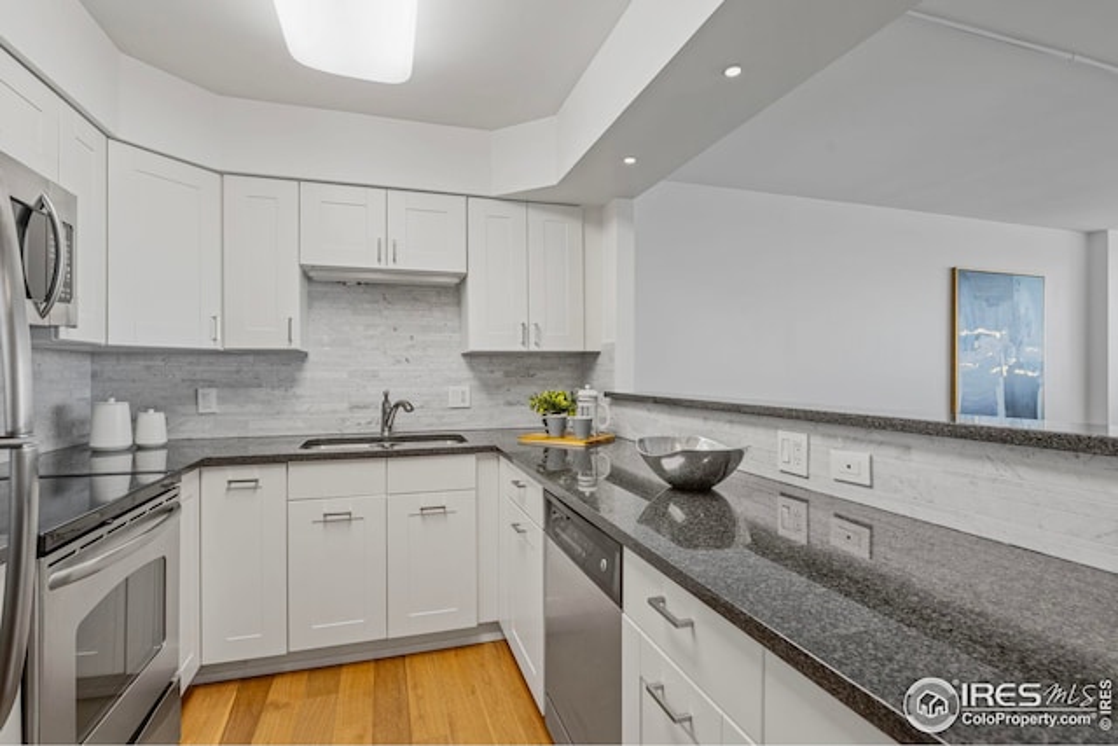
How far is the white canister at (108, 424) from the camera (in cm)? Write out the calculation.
Edges: (111, 397), (111, 451)
Physical size ≈ 22.1 cm
Size in the image = 451 - 397 = 54 px
Focal length ≈ 550 px
Depth = focal length × physical size / size in the image = 550 × 22.1 / 54 = 225.1 cm
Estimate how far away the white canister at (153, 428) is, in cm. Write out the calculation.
Edges: (151, 408), (151, 447)
Physical size ≈ 17.1 cm
Size in the image = 447 - 408 = 39 px
Depth = focal length × physical size / size in the image = 550 × 17.1 / 39 = 241.2 cm
